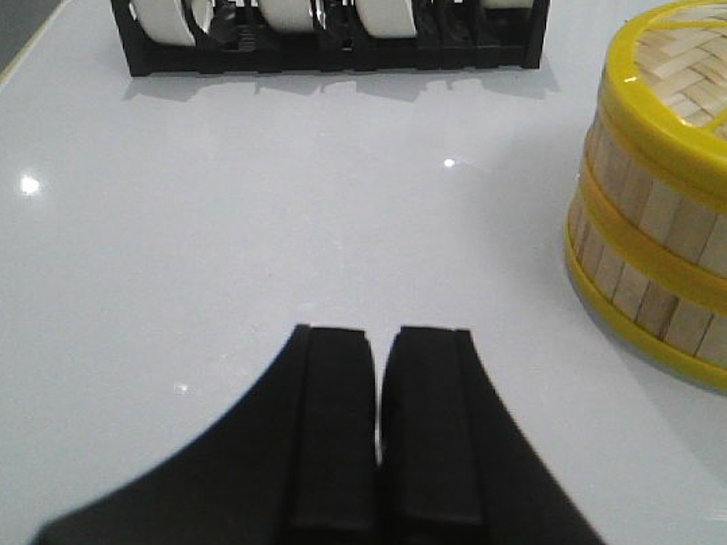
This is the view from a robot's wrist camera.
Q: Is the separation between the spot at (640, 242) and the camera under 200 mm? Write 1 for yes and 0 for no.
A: 0
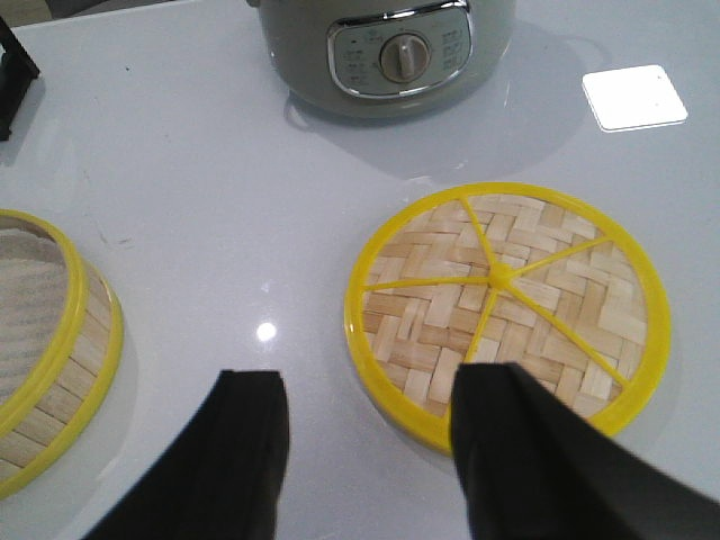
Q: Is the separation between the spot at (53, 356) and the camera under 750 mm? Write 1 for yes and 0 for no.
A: 1
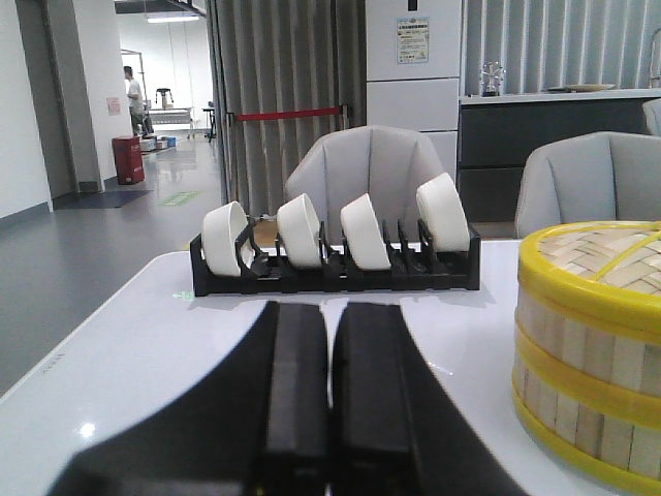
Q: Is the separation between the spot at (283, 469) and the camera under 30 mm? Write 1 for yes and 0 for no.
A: 0
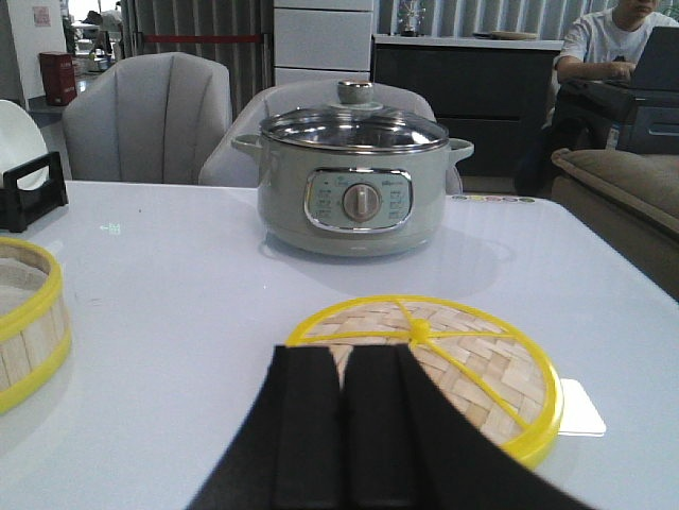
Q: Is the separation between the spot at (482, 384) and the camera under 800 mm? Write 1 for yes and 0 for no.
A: 1
